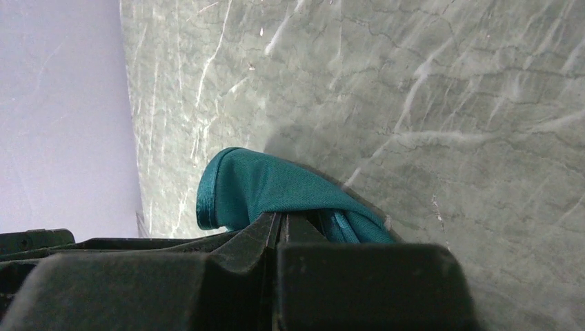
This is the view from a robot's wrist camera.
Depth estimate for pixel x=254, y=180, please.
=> approx. 13.7 cm
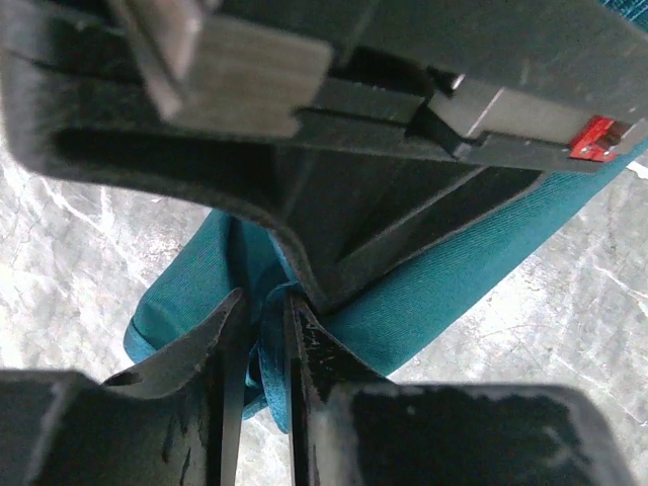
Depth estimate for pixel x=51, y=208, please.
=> approx. 16.7 cm
